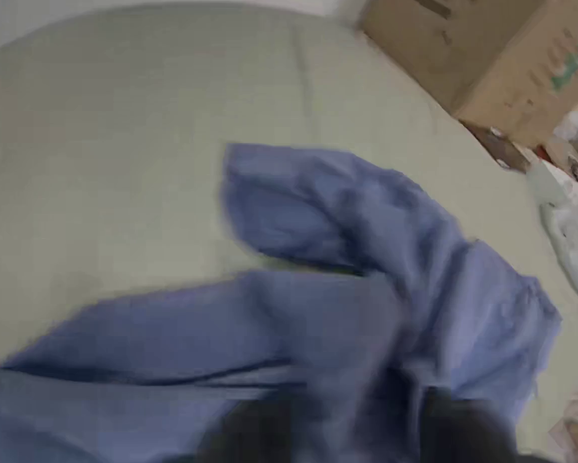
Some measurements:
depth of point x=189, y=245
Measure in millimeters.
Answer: Approx. 225 millimeters
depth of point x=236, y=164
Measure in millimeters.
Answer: Approx. 277 millimeters
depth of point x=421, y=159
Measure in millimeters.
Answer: Approx. 394 millimeters
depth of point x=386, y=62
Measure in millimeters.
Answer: Approx. 668 millimeters
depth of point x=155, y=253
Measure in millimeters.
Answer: Approx. 215 millimeters
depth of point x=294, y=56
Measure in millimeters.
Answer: Approx. 500 millimeters
